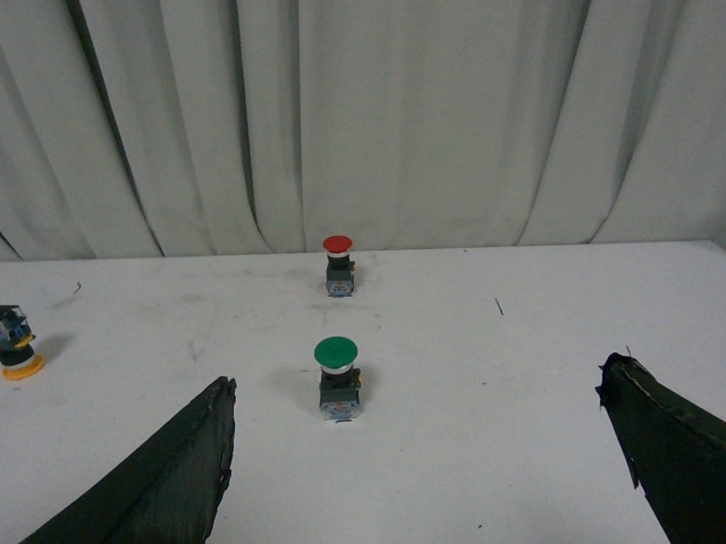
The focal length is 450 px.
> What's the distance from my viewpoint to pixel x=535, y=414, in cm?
42.9 cm.
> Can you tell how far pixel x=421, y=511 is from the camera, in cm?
35.0 cm.
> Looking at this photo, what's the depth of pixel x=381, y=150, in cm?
61.1 cm.
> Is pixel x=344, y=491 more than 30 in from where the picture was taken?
No.
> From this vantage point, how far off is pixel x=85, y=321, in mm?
585 mm.
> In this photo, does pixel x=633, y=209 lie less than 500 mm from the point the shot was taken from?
No.
